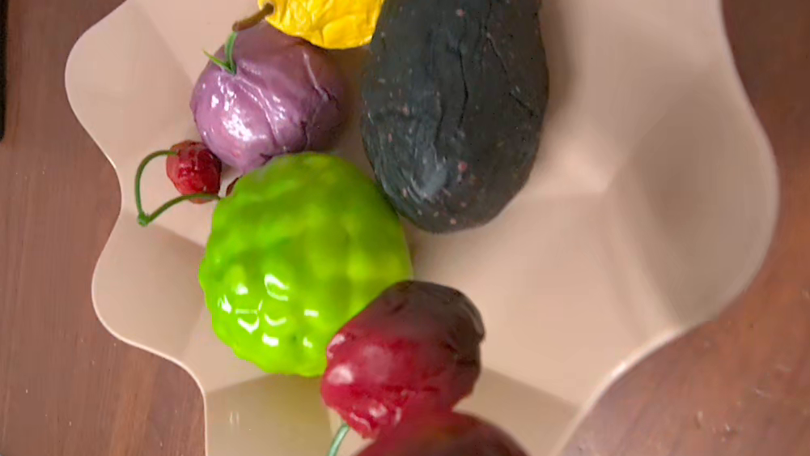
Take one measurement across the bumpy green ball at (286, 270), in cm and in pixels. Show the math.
Physical size ≈ 7.0 cm
Endpoints: (222, 340), (370, 180)
Size in the image = √((370 - 222)² + (340 - 180)²) = 218 px
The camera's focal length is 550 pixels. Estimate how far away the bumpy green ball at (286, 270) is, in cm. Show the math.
Depth = focal length · physical size / size in the image = 550 · 7.0 / 218 = 17.7 cm
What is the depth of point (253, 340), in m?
0.177
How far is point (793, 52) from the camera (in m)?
0.160
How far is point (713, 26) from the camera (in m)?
0.128
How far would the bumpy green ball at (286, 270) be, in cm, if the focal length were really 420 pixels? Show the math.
Depth = focal length · physical size / size in the image = 420 · 7.0 / 218 = 13.5 cm
